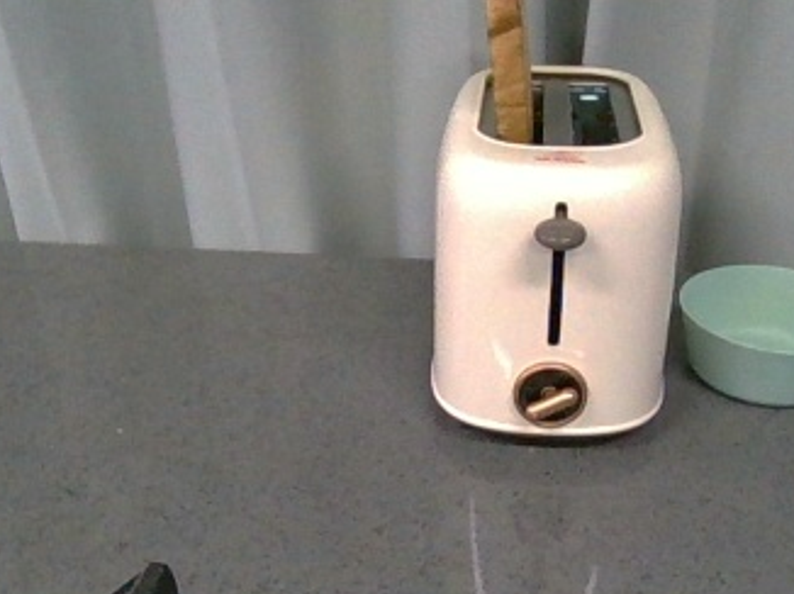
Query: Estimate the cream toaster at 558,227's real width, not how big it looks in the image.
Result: 12.3 cm
